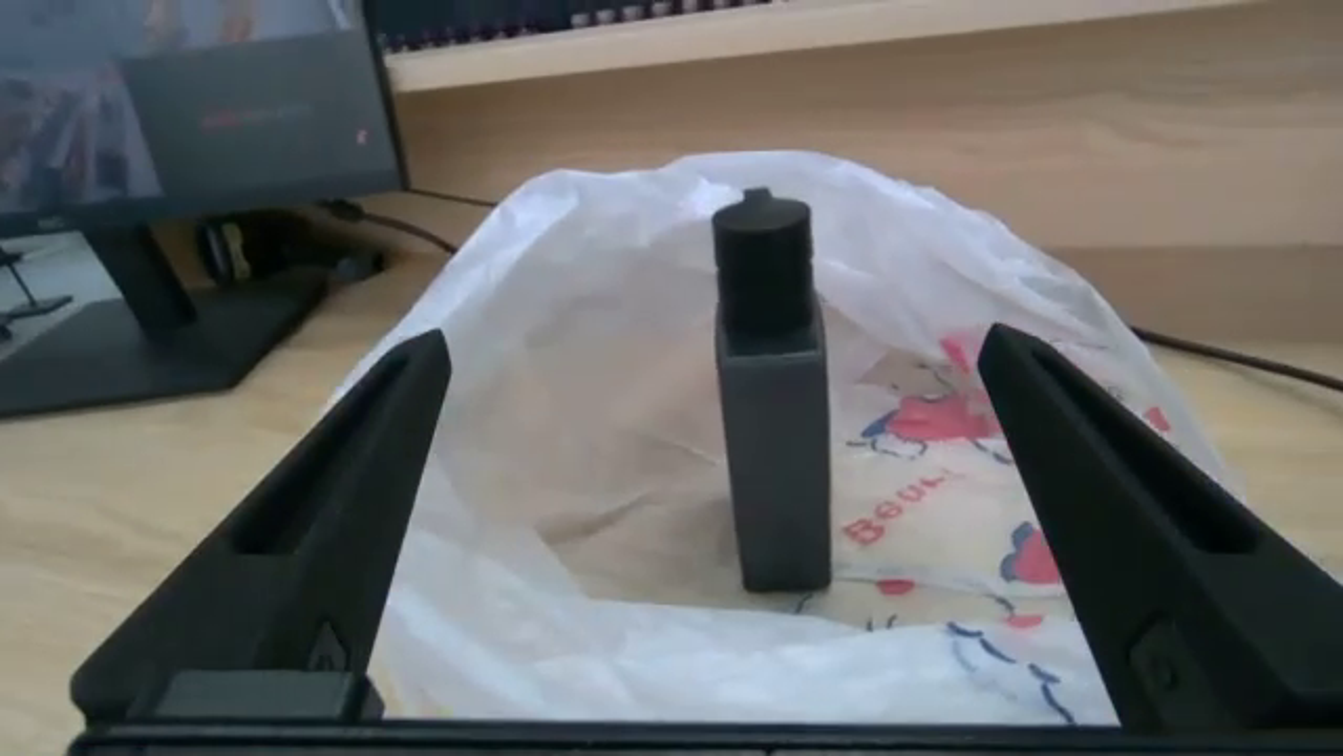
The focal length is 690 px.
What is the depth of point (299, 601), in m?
0.073
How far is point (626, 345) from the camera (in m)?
0.326
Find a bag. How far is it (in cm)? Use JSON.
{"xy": [567, 379], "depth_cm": 29.7}
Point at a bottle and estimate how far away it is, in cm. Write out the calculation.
Position in the image: (766, 421)
Endpoints: (720, 393), (827, 386)
Size in pixels = √((827 − 720)² + (393 − 386)²) = 107 px
Physical size ≈ 3.3 cm
Depth = focal length × physical size / size in pixels = 690 × 3.3 / 107 = 21.3 cm
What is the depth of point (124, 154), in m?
0.450
